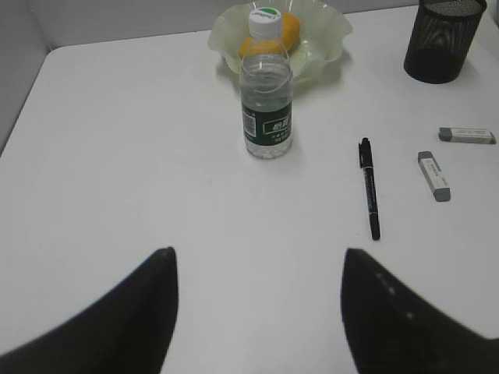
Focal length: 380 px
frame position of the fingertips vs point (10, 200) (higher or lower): lower
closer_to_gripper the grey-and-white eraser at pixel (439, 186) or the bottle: the bottle
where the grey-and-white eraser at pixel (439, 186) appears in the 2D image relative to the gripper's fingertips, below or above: above
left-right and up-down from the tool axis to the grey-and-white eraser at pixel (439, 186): 201 mm right, 89 mm down
